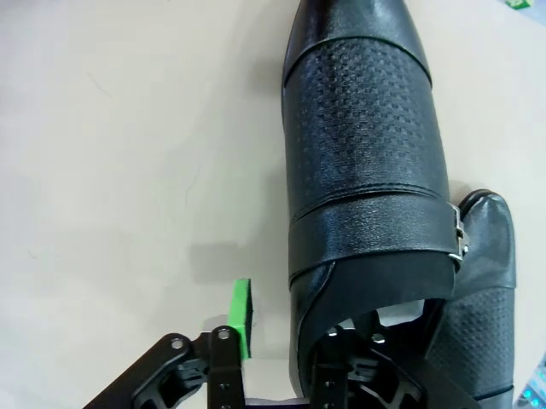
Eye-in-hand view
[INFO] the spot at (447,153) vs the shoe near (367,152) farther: the spot at (447,153)
